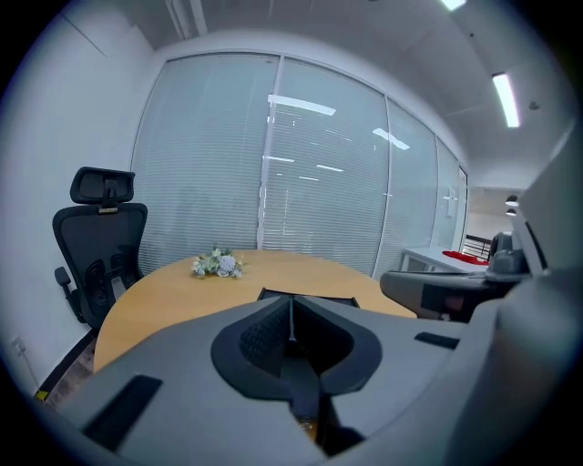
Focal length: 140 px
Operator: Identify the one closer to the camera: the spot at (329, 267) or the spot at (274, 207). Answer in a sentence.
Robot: The spot at (329, 267) is in front.
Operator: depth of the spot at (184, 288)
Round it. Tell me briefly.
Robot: Close to 35 cm.
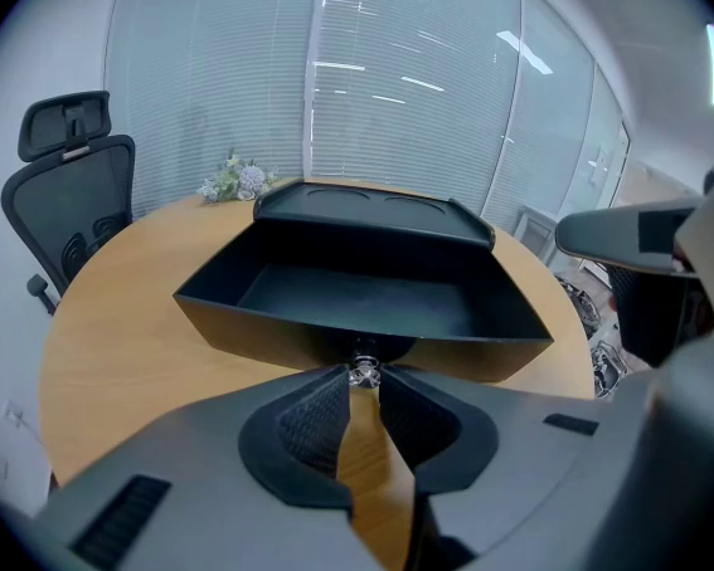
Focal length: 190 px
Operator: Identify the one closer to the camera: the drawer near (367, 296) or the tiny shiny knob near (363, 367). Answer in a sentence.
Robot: The tiny shiny knob is in front.
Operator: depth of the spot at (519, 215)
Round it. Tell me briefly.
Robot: Close to 109 cm.
